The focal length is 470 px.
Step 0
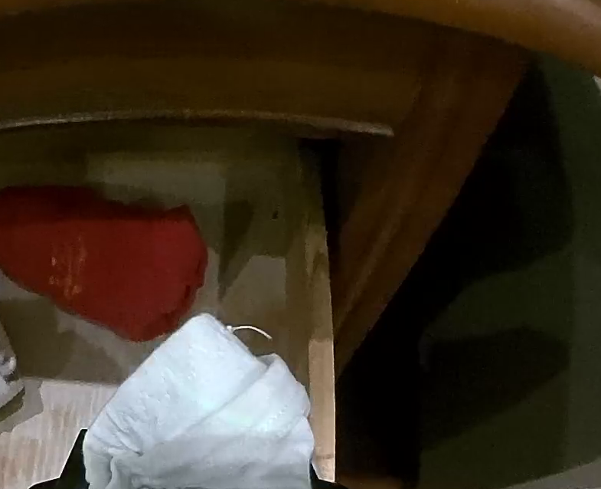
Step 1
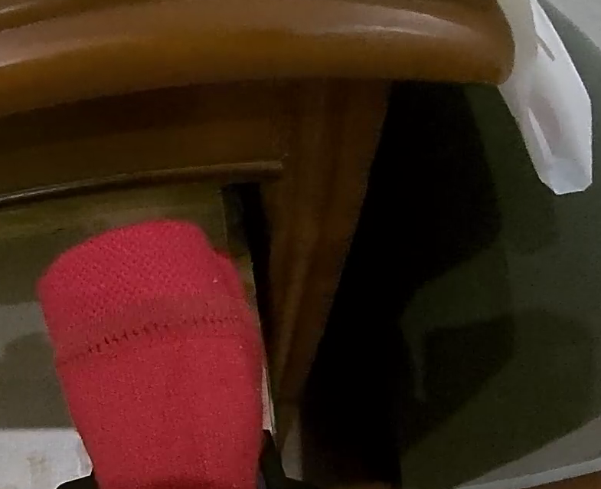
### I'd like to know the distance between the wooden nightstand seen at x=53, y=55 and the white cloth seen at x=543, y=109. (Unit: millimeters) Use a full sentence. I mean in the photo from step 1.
The estimated distance from the white cloth seen at x=543, y=109 to the wooden nightstand seen at x=53, y=55 is 111 mm.

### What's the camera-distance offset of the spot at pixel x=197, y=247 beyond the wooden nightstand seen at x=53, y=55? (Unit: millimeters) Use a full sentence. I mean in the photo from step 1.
From the camera, the spot at pixel x=197, y=247 is more distant than the wooden nightstand seen at x=53, y=55 by 28 mm.

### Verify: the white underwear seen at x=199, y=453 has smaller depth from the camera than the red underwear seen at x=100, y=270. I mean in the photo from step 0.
yes

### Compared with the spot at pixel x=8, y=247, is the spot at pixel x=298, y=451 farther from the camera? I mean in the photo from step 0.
no

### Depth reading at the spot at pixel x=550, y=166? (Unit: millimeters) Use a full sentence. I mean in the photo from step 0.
The spot at pixel x=550, y=166 is at a depth of 238 mm.

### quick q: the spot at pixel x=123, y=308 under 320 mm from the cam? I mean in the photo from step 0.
yes

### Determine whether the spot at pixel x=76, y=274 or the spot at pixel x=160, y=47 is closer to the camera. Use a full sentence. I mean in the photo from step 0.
Comparing the spot at pixel x=76, y=274 with the spot at pixel x=160, y=47, the nearer to the camera is the spot at pixel x=160, y=47.

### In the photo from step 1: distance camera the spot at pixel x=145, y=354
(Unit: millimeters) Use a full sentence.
The spot at pixel x=145, y=354 sits 85 mm from the camera.

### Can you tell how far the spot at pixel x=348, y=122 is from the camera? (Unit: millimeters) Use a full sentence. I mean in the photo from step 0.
The distance from the camera to the spot at pixel x=348, y=122 is 138 mm.

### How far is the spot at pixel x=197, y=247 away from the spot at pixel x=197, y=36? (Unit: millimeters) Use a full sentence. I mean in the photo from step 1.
The straight-line distance between the spot at pixel x=197, y=247 and the spot at pixel x=197, y=36 is 45 mm.

